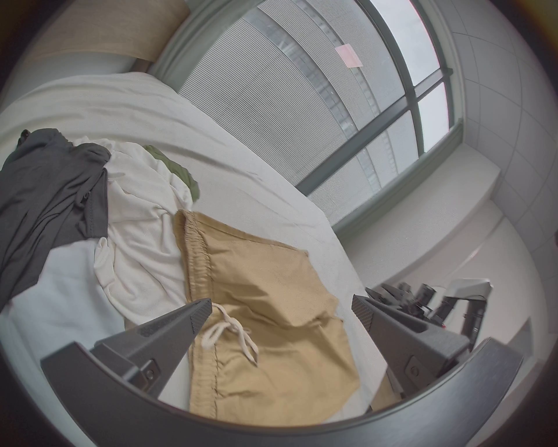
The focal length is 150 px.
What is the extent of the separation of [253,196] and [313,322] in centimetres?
43.0

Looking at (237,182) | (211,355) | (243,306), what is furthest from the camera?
(237,182)

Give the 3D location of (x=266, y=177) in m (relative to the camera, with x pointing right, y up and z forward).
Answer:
(-0.071, 0.253, 0.808)

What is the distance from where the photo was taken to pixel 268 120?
3.435 feet

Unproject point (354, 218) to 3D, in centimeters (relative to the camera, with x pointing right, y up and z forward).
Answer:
(94.9, 6.5, 175.7)

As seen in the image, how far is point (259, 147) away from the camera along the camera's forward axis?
1176 millimetres

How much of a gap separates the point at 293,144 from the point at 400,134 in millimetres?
1275

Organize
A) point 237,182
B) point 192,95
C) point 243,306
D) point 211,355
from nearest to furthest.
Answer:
point 211,355 → point 243,306 → point 237,182 → point 192,95

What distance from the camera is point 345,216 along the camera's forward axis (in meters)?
1.834

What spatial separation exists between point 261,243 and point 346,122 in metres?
1.438

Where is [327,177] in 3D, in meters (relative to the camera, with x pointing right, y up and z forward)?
(0.473, 0.452, 1.406)

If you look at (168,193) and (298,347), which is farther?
(298,347)

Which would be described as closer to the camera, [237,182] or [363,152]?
[237,182]

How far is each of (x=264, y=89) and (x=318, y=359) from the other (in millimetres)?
1445

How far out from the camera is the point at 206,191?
0.349 m

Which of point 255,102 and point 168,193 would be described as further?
point 255,102

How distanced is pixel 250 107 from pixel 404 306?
1383 mm

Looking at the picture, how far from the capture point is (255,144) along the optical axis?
3.764 feet

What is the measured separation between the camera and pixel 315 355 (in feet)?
0.876

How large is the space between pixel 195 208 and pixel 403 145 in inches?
85.04

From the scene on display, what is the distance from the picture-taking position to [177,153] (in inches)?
13.08

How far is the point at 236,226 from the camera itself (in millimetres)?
360

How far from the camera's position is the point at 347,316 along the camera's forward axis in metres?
0.487
